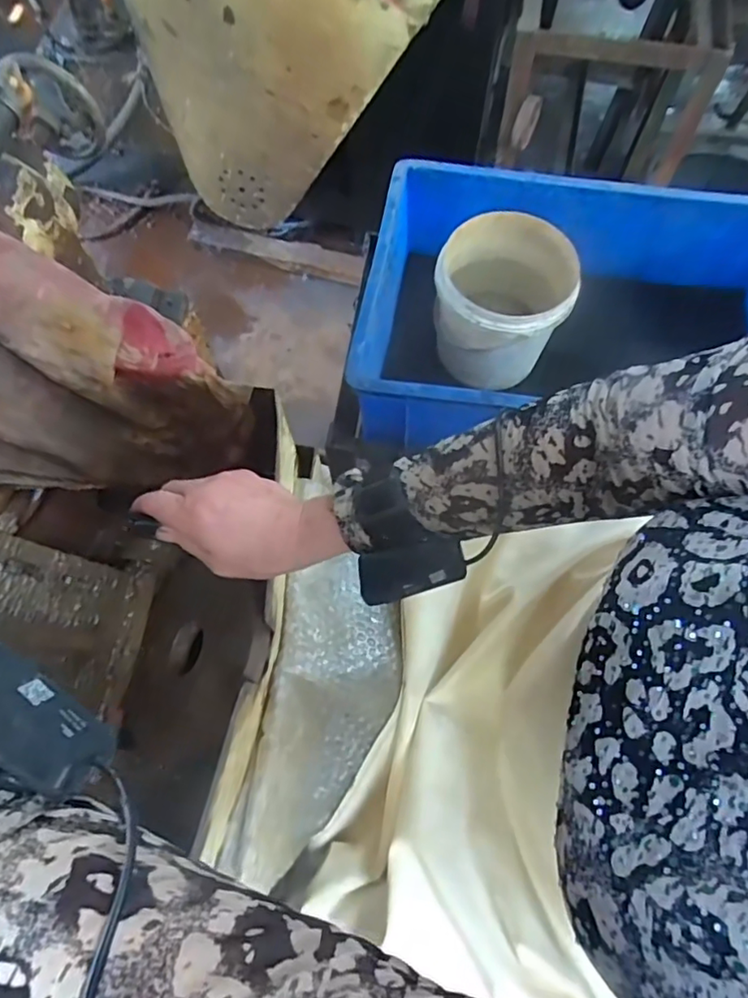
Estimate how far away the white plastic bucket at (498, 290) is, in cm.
70.6
